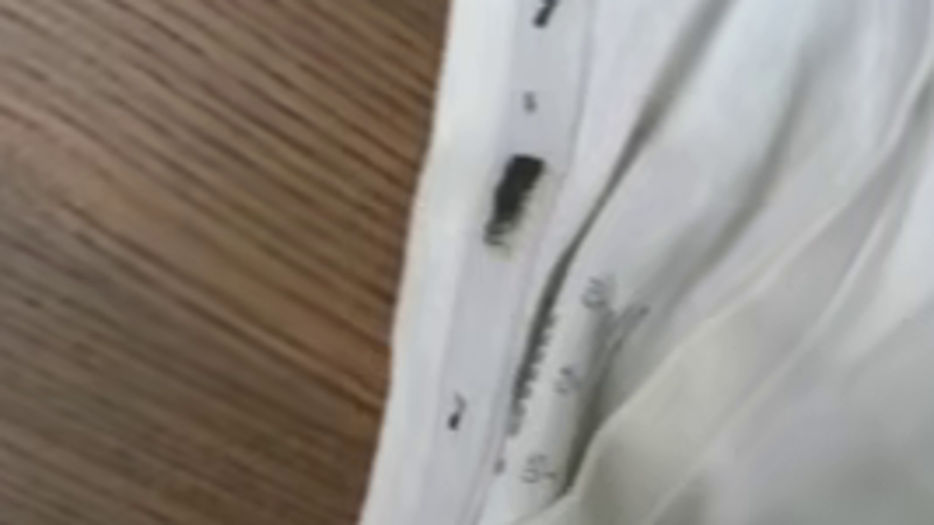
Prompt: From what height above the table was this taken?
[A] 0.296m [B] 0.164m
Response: B

